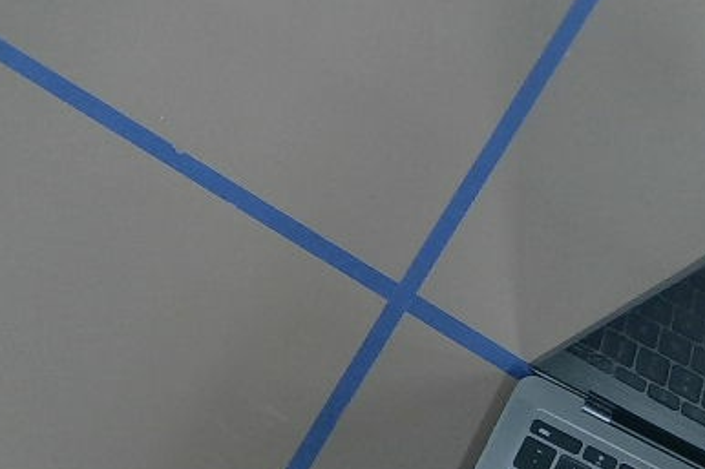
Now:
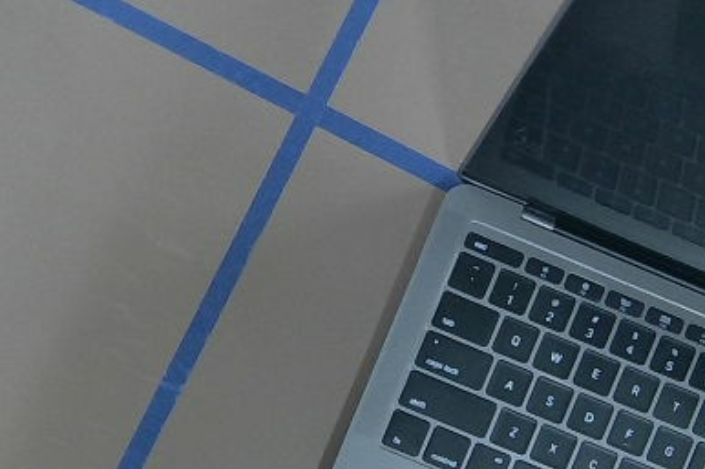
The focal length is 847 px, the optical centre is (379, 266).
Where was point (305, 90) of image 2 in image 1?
[399, 279]
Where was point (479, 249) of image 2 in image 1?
[543, 434]
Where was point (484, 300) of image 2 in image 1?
out of view
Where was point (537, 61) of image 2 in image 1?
[622, 315]
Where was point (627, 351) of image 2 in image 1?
out of view
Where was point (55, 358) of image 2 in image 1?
out of view
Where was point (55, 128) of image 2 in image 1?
[176, 296]
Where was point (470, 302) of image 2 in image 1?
out of view
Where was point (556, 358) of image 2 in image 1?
out of view
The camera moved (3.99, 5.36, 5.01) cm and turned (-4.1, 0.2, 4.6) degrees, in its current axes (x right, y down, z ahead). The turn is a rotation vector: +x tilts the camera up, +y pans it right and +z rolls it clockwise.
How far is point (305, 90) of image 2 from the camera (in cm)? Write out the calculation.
Same point in image 1: (399, 279)
Lens distortion: small
With the camera's turn undone = (399, 279) rotated by (4.1, -0.2, -4.6) degrees = (395, 217)
Shift in y = 217 − 90 = 127 px
Pixels from centre = 217 − 266 = -49 px
Depth = (focal length × move down − pixels from centre × move ahead) ÷ shift = (847 × 5.36 − (-49) × 5.01) ÷ 127 = (4539.92 − (-245.49)) ÷ 127 = 4785.41 ÷ 127 = 37.7 cm
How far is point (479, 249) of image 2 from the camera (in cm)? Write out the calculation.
Same point in image 1: (543, 434)
Lens distortion: small
With the camera's turn undone = (543, 434) rotated by (4.1, -0.2, -4.6) degrees = (549, 358)
Shift in y = 358 − 249 = 109 px
Pixels from centre = 358 − 266 = 92 px
Depth = (focal length × move down − pixels from centre × move ahead) ÷ shift = (847 × 5.36 − 92 × 5.01) ÷ 109 = (4539.92 − 460.92) ÷ 109 = 4079 ÷ 109 = 37.4 cm
